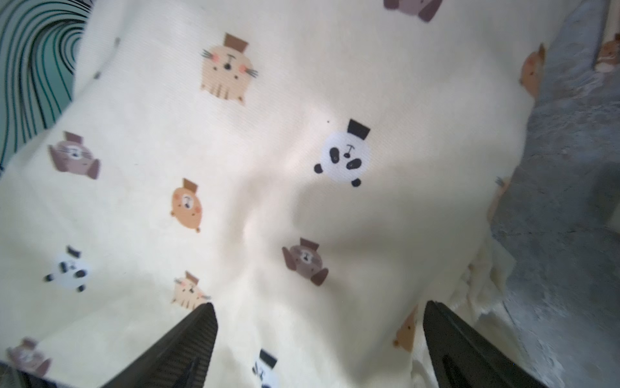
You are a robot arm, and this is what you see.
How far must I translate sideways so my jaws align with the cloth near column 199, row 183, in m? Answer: 0.070m left
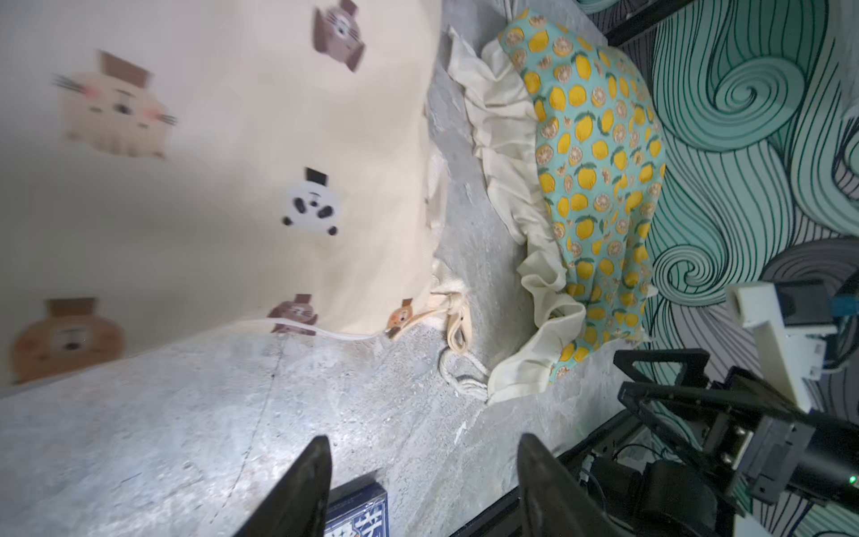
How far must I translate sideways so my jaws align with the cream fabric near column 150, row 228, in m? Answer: 0.119m left
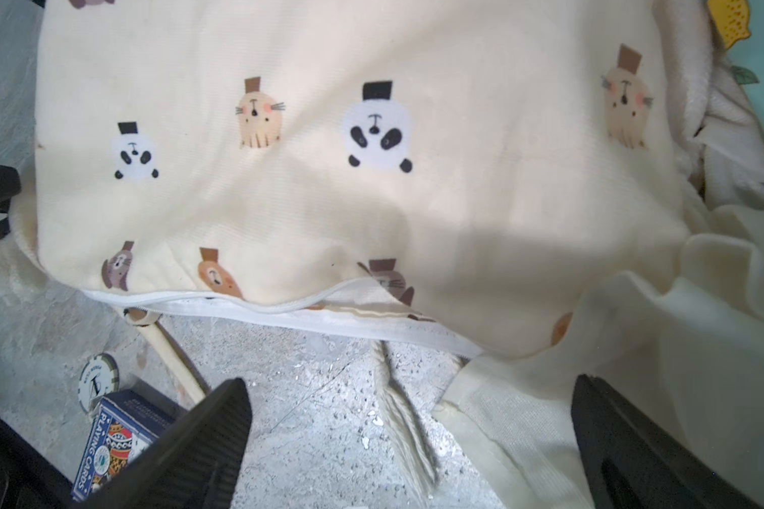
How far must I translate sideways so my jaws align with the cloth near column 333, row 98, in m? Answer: 0.028m left
